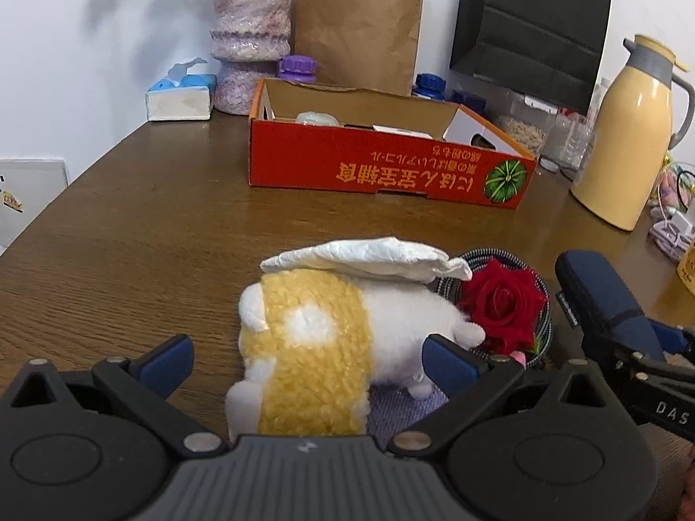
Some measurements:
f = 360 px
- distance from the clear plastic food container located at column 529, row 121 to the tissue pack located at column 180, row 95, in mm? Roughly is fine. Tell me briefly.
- approx 581 millimetres
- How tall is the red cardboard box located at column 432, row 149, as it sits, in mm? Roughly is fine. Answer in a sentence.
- It's 70 millimetres tall.
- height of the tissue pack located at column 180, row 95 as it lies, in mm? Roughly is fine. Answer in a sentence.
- I'd say 70 millimetres.
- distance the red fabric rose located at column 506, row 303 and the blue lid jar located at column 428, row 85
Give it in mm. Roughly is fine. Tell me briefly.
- roughly 488 millimetres
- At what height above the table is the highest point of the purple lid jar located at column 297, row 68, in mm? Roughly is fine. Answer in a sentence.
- It reaches 102 millimetres.
